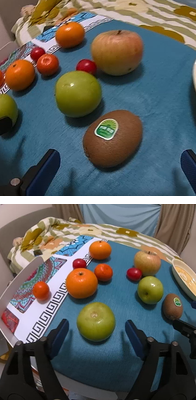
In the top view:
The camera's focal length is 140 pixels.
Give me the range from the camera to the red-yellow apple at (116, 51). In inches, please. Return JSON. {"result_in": 6.4}
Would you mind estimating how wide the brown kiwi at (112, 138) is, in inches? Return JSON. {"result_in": 2.5}
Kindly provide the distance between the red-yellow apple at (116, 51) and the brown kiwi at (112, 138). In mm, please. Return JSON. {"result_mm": 103}
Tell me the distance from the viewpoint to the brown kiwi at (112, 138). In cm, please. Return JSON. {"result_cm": 12.1}
